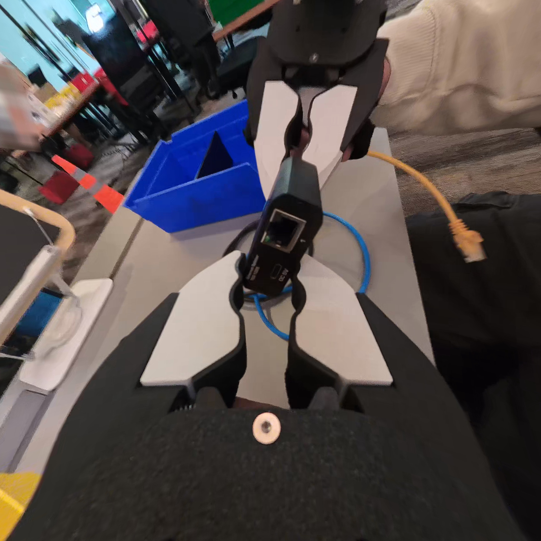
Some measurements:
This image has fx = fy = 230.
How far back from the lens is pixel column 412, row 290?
24.4 centimetres

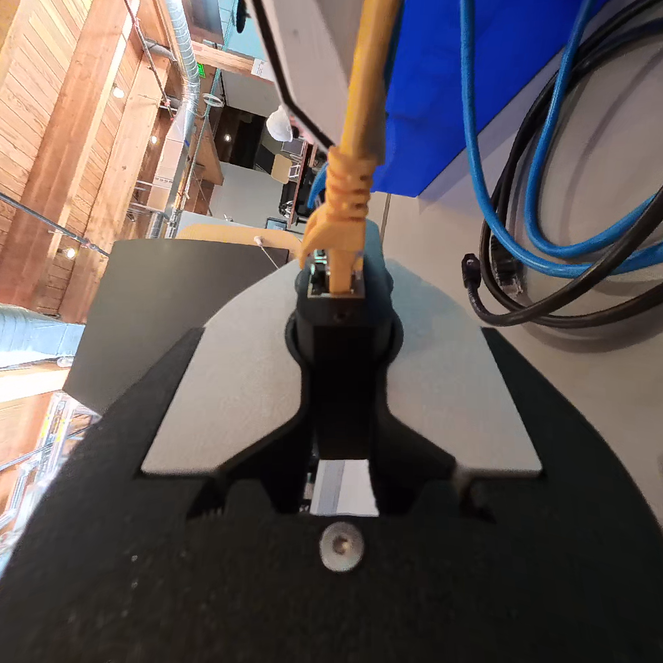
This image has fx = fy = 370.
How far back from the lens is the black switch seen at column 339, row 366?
8.4 centimetres

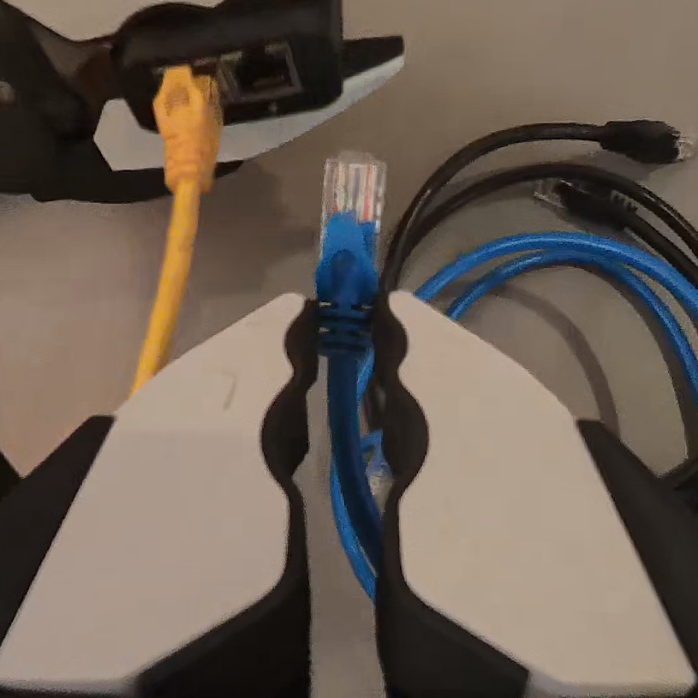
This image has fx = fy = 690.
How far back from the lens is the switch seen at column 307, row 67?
16.6 centimetres

